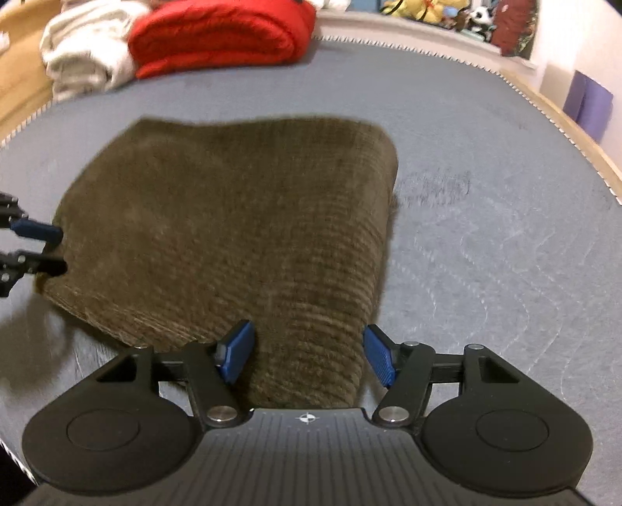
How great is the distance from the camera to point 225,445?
0.155 ft

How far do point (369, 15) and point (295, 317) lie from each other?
1.321 metres

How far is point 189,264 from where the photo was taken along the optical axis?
20.0cm

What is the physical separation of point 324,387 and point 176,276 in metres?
0.128

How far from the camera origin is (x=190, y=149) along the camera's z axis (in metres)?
0.267

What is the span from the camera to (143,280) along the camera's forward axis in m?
0.189

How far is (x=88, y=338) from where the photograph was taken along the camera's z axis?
202mm

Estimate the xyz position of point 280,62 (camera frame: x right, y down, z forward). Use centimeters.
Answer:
(-8.0, -56.8, 69.5)

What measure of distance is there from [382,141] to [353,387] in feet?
0.682

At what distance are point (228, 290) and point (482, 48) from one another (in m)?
1.403

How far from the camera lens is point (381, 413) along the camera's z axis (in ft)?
0.192

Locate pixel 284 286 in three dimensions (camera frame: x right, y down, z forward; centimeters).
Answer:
(-1.5, 1.5, 18.1)

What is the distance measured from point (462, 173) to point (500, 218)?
0.094m

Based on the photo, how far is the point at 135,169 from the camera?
243 mm

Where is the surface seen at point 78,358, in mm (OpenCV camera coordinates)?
(-204, 86, 189)

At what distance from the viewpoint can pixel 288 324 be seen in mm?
163

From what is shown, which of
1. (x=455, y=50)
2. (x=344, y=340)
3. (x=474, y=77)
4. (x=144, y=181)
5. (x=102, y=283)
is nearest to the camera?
(x=344, y=340)

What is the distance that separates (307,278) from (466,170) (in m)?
0.331

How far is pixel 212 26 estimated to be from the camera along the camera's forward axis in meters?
0.582

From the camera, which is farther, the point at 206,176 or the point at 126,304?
the point at 206,176

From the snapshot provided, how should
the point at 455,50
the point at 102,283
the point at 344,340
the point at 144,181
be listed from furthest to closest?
the point at 455,50
the point at 144,181
the point at 102,283
the point at 344,340

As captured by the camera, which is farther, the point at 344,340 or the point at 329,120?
the point at 329,120

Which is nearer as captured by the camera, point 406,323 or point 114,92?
point 406,323
